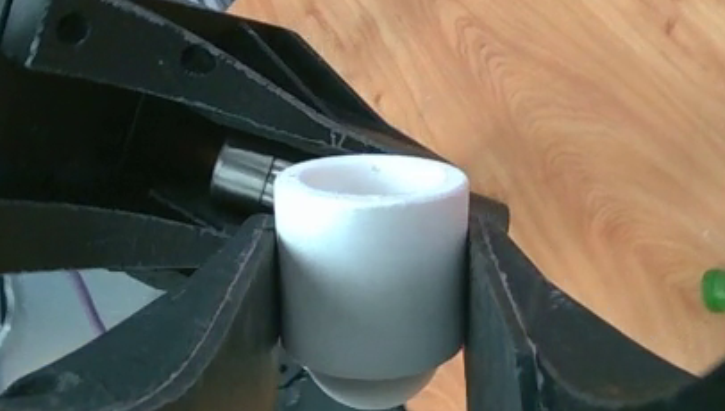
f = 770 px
From the lens, the spot at pixel x=375, y=16 is about 57cm away.
From the lens, the spot at pixel x=174, y=222 is about 21cm away.
From the lens, the spot at pixel x=516, y=192 is about 45cm away.
From the lens, the spot at pixel x=427, y=342 is about 13cm away.
